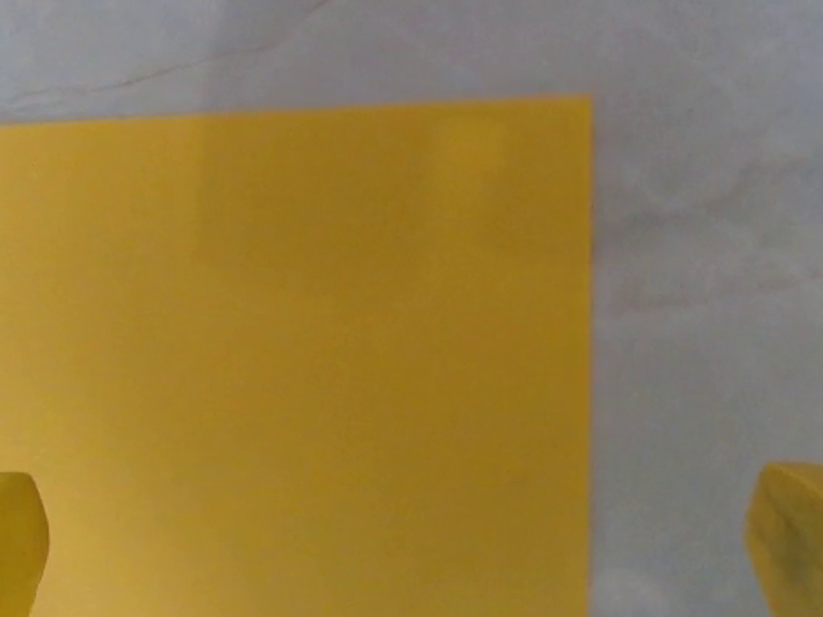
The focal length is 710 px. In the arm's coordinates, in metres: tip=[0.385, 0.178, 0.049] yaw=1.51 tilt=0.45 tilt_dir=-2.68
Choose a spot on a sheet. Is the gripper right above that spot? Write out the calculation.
Sheet: at (210, 384)
Spot straight below the gripper: (437, 426)
Gap right in the picture ~ -0.043 m
Gap up in the picture ~ 0.005 m
Picture right, in the arm's axes = (cos(yaw), sin(yaw)) = (cos(1.51), sin(1.51)) = (0.061, 0.998)
Picture up, in the arm's axes = (-sin(yaw), cos(yaw)) = (-0.998, 0.061)
Move = gap right * picture right + gap up * picture up = -0.043 * (0.061, 0.998) + 0.005 * (-0.998, 0.061) = (-0.008, -0.043) m
Target = tip + move = (0.385, 0.178) + (-0.008, -0.043) = (0.377, 0.135) m
Length of the move = sqrt((-0.008)**2 + (-0.043)**2) = 0.044 m
Lined up (within 0.02 m)? 0.044 >= 0.02, so no
